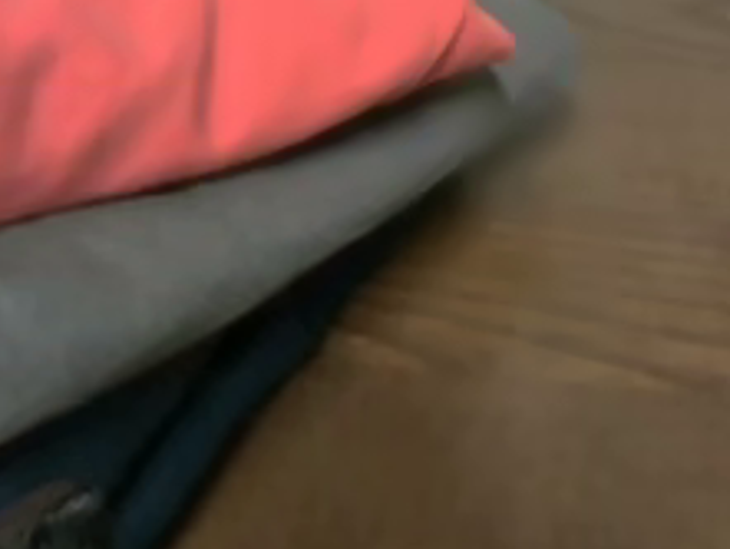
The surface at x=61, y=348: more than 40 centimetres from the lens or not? No.
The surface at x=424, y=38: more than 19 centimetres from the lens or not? Yes.
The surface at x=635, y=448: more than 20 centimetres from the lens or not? Yes.
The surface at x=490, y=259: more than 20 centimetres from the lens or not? Yes.
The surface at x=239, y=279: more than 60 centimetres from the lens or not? No.
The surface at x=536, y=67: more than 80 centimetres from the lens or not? No.
